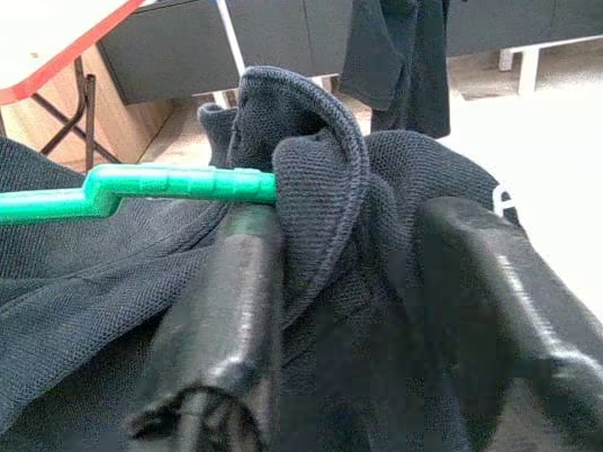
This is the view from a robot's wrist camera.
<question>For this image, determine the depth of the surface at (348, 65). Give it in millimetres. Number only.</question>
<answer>916</answer>
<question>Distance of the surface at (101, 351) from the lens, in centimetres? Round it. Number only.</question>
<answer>10</answer>
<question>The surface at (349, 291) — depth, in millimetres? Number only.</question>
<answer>97</answer>
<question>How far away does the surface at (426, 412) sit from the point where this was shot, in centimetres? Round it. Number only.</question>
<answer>10</answer>
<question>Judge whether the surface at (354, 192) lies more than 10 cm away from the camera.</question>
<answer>no</answer>
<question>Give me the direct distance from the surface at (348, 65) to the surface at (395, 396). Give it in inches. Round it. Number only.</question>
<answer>35</answer>
